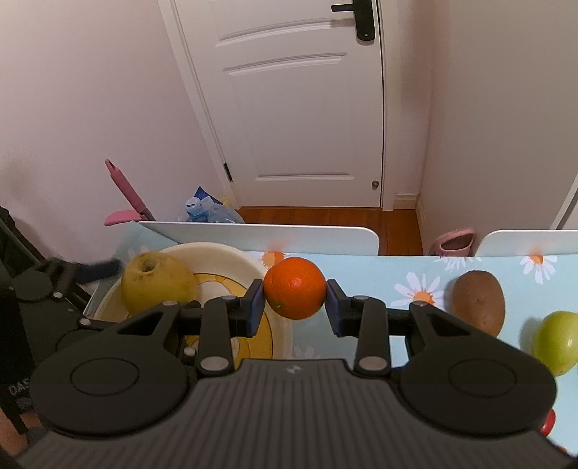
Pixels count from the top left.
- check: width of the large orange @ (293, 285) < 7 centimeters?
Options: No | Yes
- Yes
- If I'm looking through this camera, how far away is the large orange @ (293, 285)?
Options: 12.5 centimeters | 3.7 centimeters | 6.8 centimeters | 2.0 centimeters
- 12.5 centimeters
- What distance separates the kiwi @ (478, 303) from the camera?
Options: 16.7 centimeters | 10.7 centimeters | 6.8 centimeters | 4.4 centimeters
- 16.7 centimeters
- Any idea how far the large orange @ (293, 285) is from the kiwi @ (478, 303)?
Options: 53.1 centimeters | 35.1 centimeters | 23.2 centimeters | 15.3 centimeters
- 15.3 centimeters
